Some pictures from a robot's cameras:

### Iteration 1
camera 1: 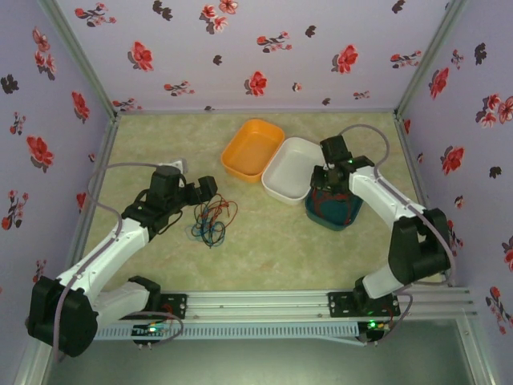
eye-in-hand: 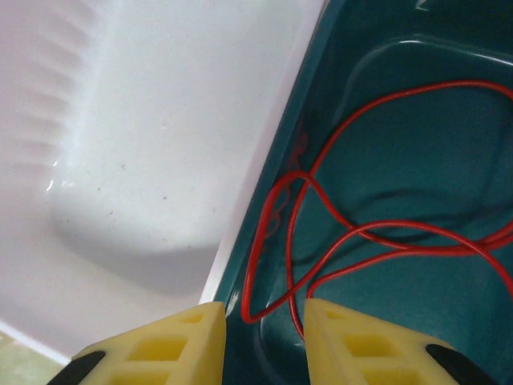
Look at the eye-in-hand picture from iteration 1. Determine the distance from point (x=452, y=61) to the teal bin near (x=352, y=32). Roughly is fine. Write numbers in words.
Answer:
Six centimetres.

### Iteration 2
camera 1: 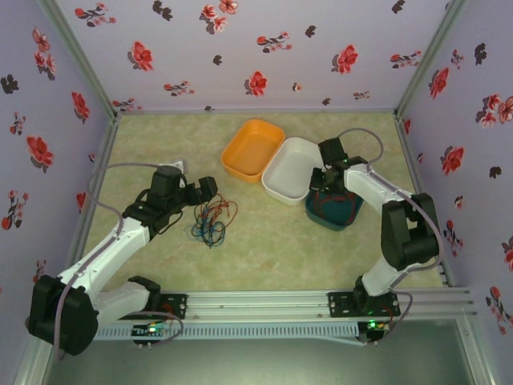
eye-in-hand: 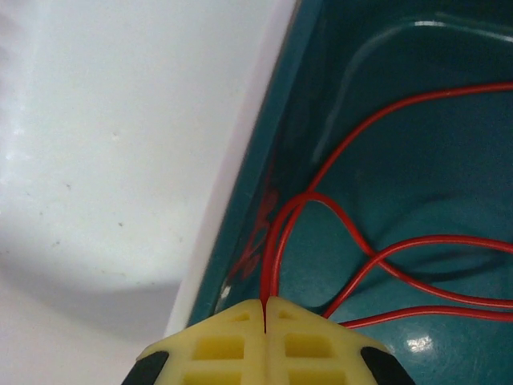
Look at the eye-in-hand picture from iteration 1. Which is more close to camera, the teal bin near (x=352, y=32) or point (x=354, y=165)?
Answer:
The teal bin near (x=352, y=32).
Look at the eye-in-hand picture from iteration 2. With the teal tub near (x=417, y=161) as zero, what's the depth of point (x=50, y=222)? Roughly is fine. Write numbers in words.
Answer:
Four centimetres.
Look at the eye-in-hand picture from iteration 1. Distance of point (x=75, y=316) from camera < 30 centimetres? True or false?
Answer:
True.
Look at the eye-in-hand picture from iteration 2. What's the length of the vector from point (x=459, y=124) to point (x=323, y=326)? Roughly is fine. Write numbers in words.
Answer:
Eleven centimetres.
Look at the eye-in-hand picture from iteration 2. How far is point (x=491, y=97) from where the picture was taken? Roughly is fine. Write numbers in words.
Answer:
Thirteen centimetres.
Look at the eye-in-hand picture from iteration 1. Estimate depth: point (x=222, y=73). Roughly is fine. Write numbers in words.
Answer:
Nineteen centimetres.
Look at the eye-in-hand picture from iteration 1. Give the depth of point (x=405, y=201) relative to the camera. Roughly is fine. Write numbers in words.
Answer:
Seventeen centimetres.
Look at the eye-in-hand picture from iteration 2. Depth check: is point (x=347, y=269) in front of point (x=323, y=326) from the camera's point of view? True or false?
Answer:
False.
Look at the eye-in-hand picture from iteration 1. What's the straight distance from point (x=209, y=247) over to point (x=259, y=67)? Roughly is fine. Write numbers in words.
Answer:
Eleven centimetres.
